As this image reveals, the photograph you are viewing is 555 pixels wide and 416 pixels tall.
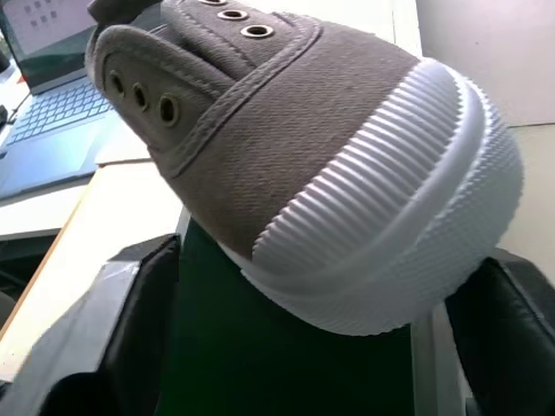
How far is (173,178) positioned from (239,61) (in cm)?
2.7

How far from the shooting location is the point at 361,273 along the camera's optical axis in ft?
0.236

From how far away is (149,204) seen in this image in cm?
28.6

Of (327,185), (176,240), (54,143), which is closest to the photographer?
(327,185)

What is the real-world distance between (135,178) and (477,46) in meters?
0.230

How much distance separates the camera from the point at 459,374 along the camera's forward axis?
3.41 inches

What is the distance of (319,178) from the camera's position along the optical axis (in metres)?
0.071

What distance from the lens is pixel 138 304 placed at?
0.072m

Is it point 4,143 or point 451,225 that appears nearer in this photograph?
point 451,225

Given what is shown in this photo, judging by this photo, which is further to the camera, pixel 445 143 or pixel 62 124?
pixel 62 124

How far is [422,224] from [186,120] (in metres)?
0.051

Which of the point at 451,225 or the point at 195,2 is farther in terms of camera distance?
the point at 195,2

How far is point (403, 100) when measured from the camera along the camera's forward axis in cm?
7.5

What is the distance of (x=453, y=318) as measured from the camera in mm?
93

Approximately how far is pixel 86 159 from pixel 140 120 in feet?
1.303

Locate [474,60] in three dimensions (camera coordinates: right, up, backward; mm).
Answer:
(112, 84, -260)

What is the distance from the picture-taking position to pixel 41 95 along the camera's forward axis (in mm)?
630

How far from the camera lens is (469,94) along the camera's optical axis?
0.257 feet

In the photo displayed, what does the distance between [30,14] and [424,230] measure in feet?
2.210

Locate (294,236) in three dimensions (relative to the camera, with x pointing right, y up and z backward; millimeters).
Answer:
(3, -5, -72)

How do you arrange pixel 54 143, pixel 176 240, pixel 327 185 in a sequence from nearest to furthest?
pixel 327 185 → pixel 176 240 → pixel 54 143

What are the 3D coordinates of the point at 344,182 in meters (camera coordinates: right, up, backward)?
(0.010, 0.004, -0.070)

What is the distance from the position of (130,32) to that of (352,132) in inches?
2.48
